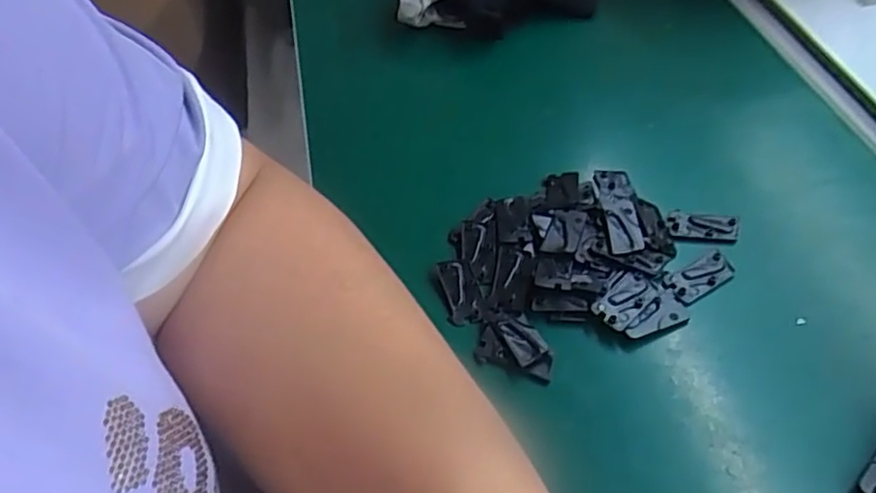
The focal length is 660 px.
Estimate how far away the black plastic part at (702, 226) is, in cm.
32.6
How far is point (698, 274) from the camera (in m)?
0.30
